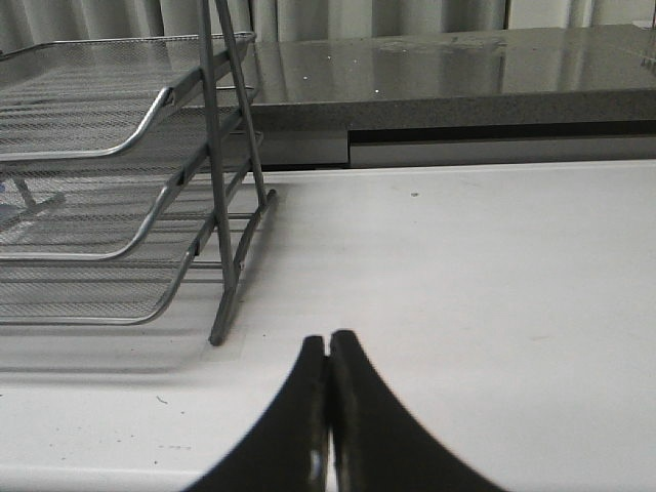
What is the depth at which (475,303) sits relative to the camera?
415 millimetres

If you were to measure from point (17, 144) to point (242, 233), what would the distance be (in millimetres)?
231

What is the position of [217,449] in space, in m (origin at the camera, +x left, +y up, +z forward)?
(0.065, -0.130, 0.308)

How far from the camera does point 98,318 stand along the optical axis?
35.2 cm

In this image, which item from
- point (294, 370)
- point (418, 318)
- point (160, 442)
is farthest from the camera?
point (418, 318)

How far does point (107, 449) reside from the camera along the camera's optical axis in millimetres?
312

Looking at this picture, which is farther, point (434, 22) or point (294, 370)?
point (434, 22)

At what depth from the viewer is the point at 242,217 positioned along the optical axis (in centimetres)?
54.5

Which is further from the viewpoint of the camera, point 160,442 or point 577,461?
point 160,442

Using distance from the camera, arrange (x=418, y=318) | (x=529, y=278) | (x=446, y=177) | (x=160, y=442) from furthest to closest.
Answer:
(x=446, y=177), (x=529, y=278), (x=418, y=318), (x=160, y=442)

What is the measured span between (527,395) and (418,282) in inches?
5.55

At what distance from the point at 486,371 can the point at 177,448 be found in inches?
8.17

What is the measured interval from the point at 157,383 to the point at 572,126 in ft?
1.889

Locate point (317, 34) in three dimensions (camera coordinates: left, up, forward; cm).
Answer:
(1.8, 48.2, 122.4)

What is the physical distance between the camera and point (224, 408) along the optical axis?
33.5 cm

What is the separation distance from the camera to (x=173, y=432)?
12.64 inches

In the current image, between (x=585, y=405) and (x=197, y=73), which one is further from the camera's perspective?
(x=197, y=73)

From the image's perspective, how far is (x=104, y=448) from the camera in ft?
1.026

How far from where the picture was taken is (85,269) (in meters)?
0.490

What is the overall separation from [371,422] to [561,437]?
0.276 meters

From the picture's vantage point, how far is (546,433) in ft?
0.995

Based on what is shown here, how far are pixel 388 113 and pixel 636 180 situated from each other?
0.305 metres

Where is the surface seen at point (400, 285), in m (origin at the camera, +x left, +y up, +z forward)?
(-0.067, -0.045, 0.445)
